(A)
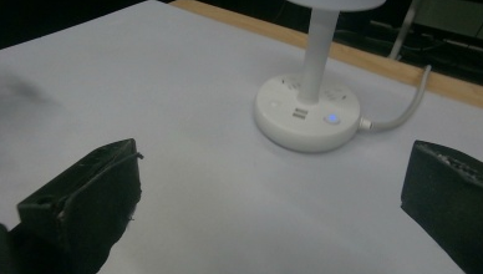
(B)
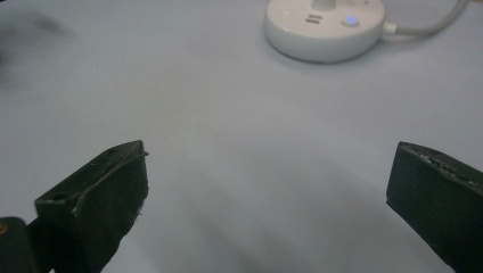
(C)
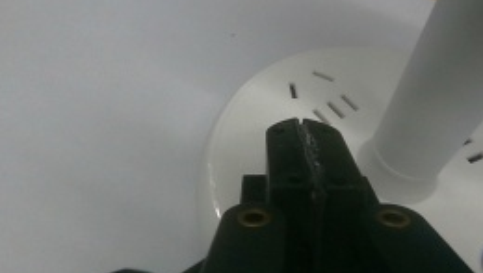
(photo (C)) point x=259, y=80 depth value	5.6in
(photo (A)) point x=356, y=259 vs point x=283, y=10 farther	point x=283, y=10
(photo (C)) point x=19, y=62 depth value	7.2in
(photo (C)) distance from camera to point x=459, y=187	4.6in
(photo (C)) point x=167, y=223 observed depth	5.5in
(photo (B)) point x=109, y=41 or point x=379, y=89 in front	point x=379, y=89
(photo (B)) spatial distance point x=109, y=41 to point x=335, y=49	10.3in
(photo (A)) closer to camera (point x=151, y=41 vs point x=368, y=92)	point x=368, y=92
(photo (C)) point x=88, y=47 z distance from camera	7.5in
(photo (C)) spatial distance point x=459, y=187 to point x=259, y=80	2.9in
